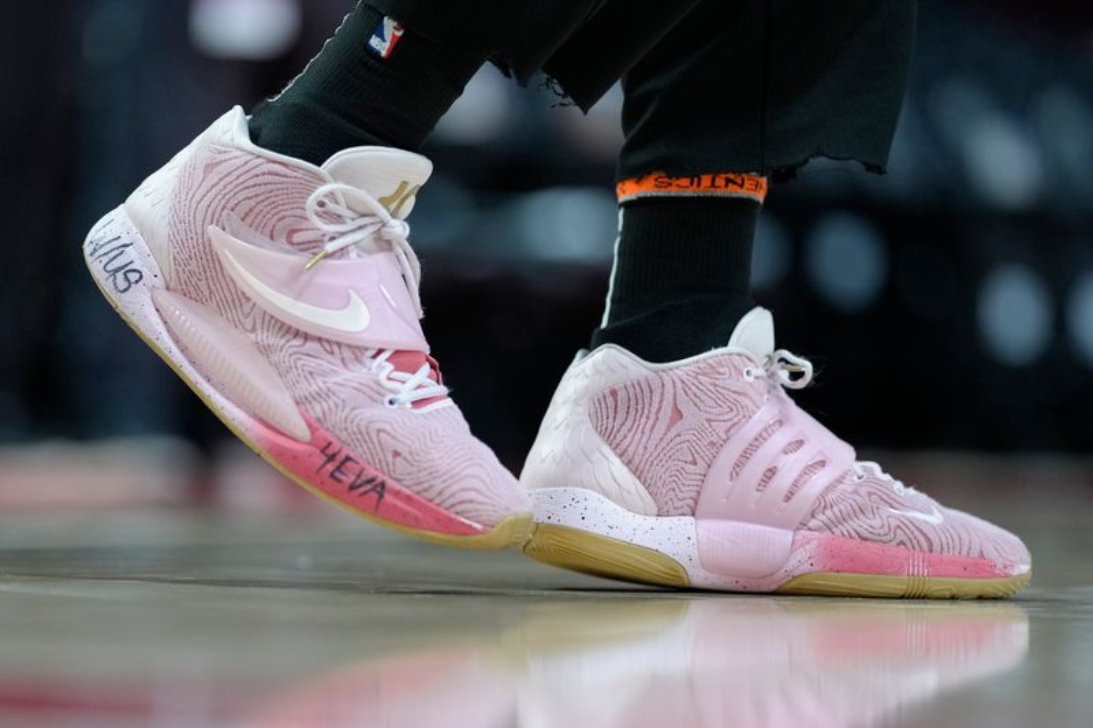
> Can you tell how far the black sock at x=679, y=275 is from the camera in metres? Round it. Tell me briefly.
In camera coordinates, the black sock at x=679, y=275 has a depth of 1.4 meters.
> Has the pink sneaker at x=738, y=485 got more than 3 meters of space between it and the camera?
no
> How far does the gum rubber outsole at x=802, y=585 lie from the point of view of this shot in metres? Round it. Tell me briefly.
The distance between the lens and the gum rubber outsole at x=802, y=585 is 1.4 meters.
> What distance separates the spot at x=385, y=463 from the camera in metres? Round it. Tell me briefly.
The spot at x=385, y=463 is at a depth of 1.3 meters.
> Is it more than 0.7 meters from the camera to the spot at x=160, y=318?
yes
